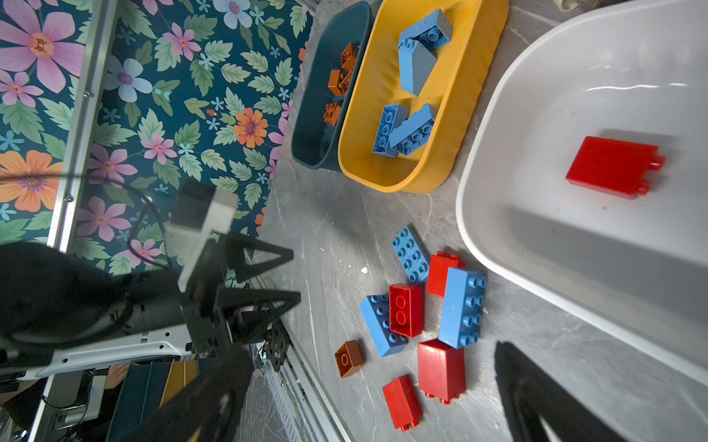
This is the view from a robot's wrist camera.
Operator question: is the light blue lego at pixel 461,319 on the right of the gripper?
yes
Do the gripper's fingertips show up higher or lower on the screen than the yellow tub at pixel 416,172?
lower
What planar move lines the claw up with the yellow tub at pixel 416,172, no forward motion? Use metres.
right: 0.048 metres and up: 0.017 metres
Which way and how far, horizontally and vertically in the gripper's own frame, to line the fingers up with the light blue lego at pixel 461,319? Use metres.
right: 0.083 metres and down: 0.086 metres
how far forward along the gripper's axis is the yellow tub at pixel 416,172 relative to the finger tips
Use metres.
0.165 metres
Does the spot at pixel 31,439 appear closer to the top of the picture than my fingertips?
no
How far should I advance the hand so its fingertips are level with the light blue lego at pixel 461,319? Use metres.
0.094 metres
